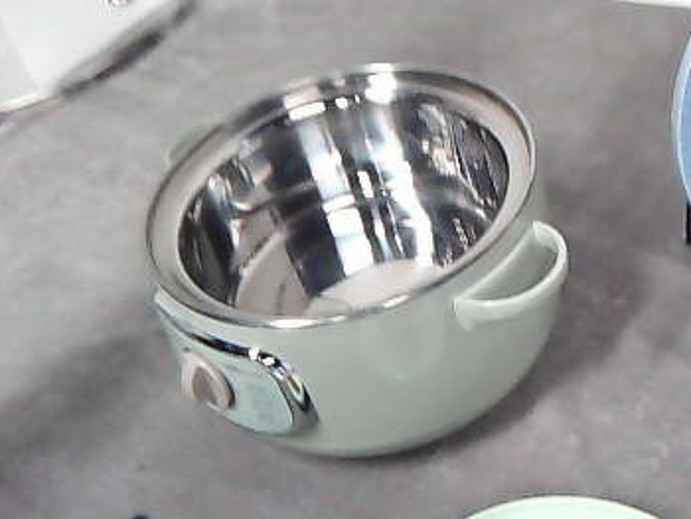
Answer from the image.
tape position in the image: no tape in this image
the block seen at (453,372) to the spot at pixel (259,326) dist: not in frame
estimated 3D distance, the spot at pixel (382,322) to the sage-green steamer seen at (374,342): 1.2 cm
